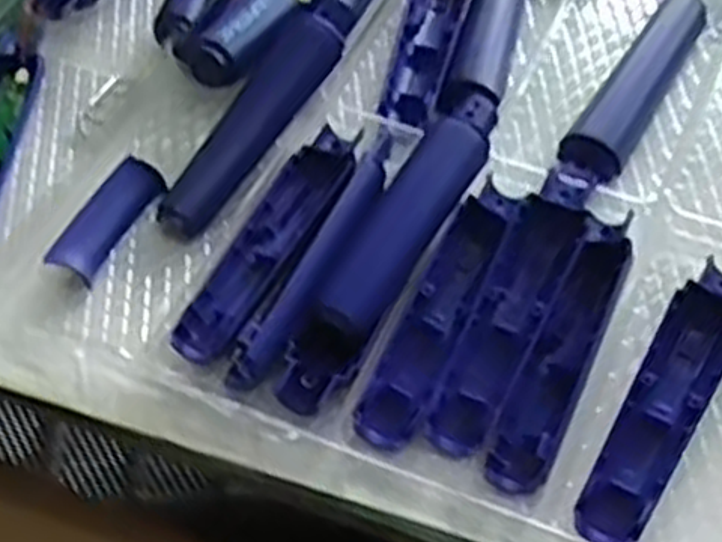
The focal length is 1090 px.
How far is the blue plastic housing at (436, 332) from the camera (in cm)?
55.0
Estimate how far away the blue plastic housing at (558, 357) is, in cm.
53.1
